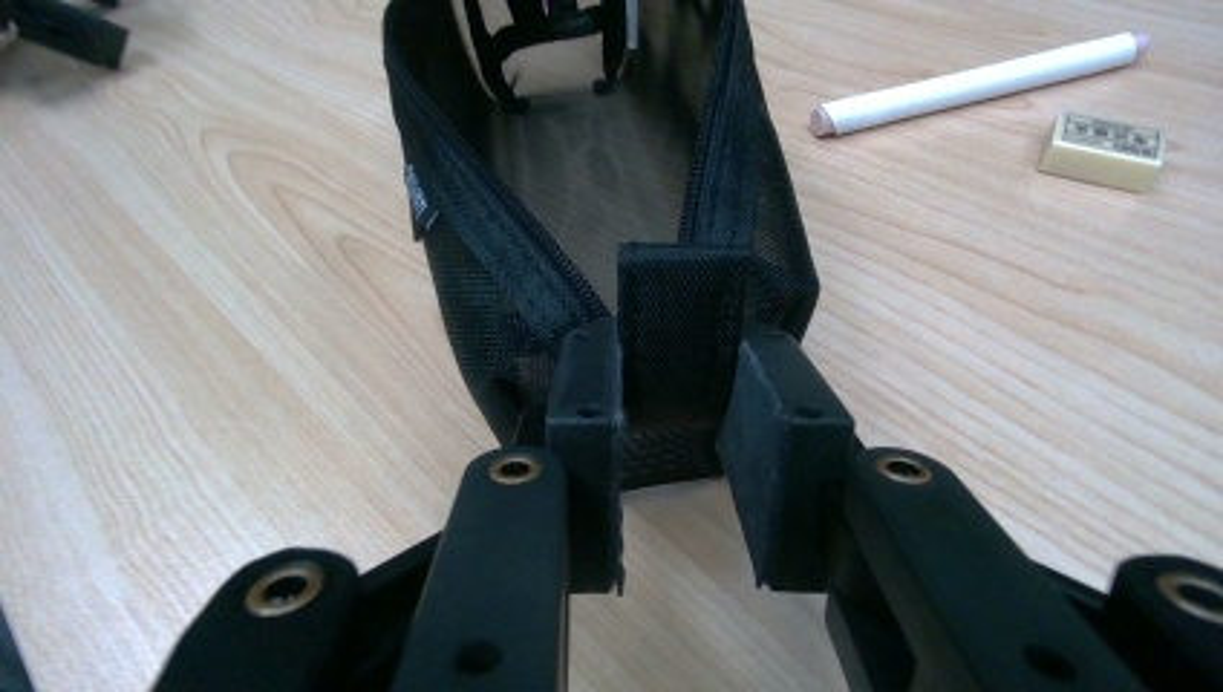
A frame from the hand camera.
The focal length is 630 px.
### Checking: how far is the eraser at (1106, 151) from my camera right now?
About 20.8 cm.

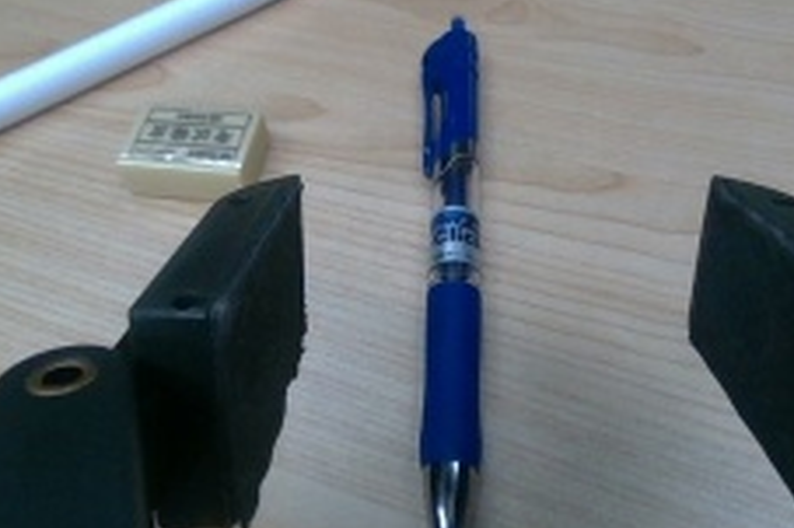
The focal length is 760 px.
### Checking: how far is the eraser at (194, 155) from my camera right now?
About 18.5 cm.

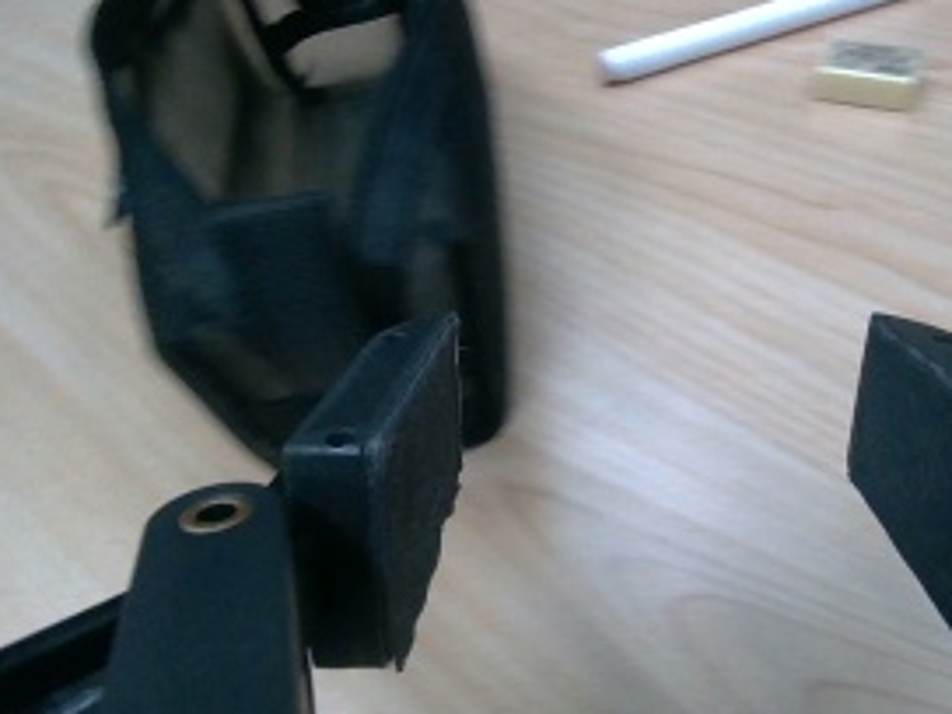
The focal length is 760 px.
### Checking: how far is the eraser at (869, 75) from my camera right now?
About 25.3 cm.

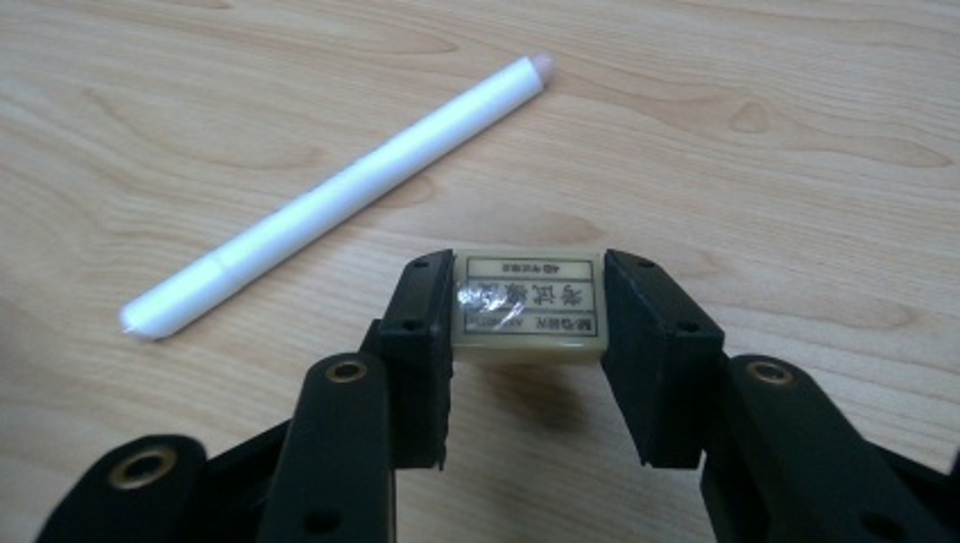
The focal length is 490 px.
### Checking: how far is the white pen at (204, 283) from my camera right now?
About 12.9 cm.

